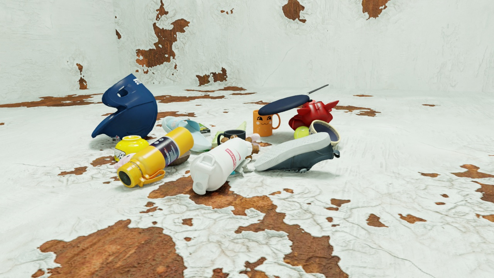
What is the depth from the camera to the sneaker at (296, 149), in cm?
98.6
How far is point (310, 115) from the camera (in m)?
1.251
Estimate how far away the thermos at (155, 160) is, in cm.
96.8
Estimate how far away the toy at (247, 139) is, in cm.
108.8
